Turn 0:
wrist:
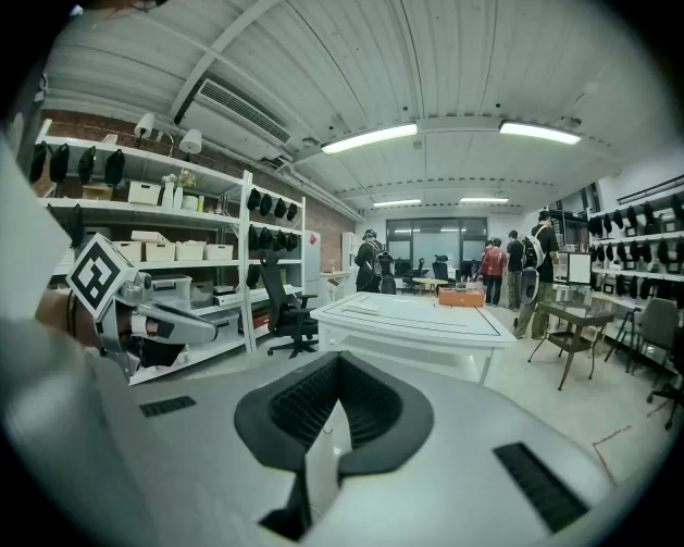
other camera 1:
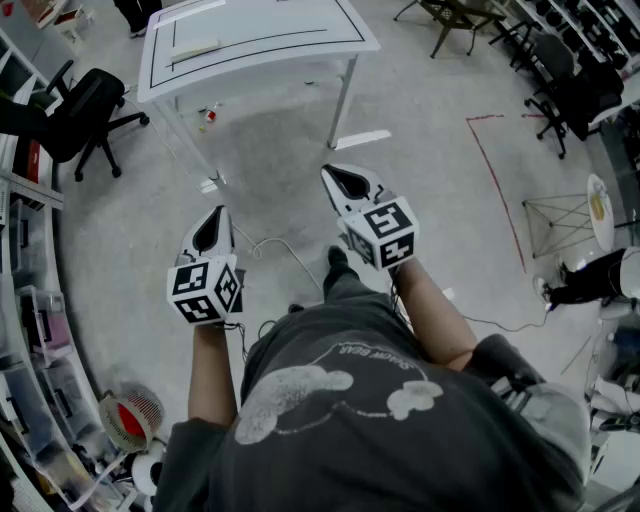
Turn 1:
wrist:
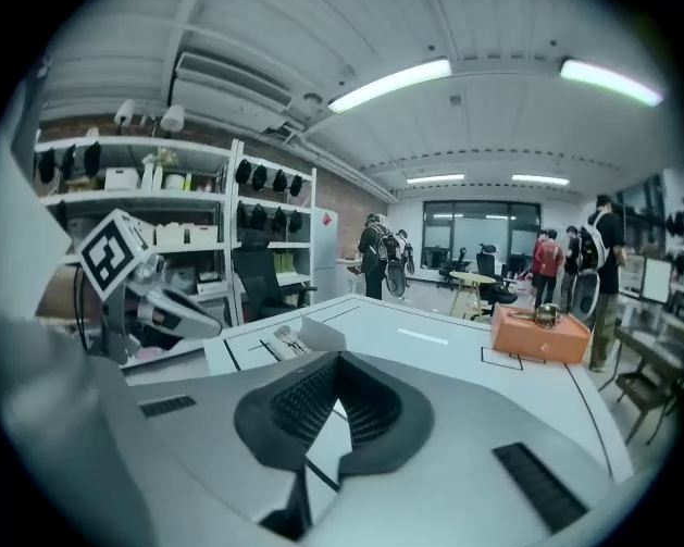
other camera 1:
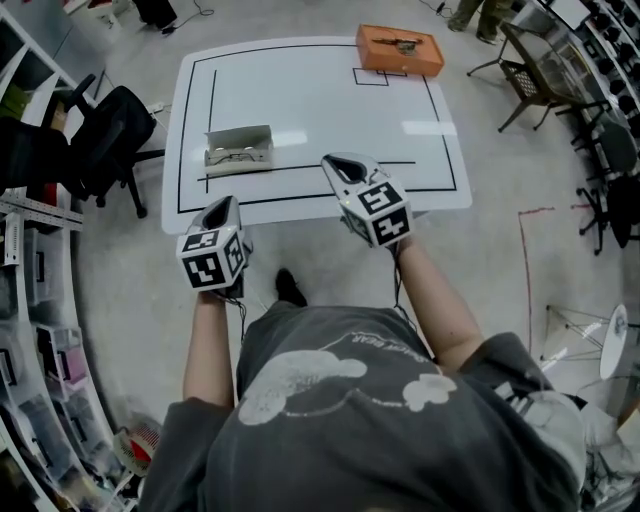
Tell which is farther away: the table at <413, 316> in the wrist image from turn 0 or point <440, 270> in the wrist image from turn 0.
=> Point <440, 270> in the wrist image from turn 0.
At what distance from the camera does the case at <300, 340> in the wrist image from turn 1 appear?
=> 0.33 meters.
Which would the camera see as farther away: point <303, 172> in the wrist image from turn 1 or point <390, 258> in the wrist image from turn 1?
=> Point <303, 172> in the wrist image from turn 1.
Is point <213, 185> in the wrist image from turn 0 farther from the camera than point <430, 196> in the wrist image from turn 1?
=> No.
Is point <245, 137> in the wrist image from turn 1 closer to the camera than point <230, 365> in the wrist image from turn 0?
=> No.
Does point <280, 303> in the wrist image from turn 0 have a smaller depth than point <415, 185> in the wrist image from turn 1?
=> Yes.
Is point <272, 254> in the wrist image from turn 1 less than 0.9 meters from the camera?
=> No.
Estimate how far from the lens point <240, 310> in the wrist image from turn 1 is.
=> 1.46 meters.
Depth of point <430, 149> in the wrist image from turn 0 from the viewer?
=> 2.17 meters.
